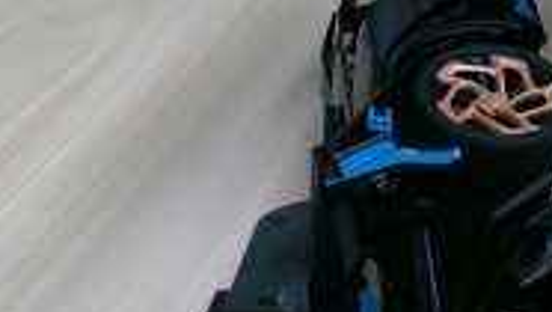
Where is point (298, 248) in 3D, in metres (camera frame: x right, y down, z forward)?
(0.003, 0.012, 0.082)

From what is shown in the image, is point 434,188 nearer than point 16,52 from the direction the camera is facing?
Yes

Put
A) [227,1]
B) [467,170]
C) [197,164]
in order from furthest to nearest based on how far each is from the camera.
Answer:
[227,1], [197,164], [467,170]

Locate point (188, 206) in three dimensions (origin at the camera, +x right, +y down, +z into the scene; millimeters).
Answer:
(-21, 13, 161)

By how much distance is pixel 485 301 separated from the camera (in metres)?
0.077

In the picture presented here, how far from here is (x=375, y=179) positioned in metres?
0.073

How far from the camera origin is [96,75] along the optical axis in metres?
0.201

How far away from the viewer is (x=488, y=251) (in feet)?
0.240

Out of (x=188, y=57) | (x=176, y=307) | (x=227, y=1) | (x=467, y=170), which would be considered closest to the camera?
(x=467, y=170)

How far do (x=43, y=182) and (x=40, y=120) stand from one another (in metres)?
0.025

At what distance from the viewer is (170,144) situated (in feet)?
0.581

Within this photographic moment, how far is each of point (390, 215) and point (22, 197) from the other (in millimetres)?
117

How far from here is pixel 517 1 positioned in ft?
0.279

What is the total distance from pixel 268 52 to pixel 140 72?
38mm

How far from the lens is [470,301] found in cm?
7.6

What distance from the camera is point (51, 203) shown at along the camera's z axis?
0.165 meters

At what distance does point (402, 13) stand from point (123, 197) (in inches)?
3.87

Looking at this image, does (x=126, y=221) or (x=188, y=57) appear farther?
(x=188, y=57)

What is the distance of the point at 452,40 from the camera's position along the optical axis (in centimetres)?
8.1

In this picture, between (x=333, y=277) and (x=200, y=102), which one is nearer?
(x=333, y=277)

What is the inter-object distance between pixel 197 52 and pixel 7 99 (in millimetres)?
55

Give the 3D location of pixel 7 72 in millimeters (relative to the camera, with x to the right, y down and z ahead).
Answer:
(-78, -24, 204)
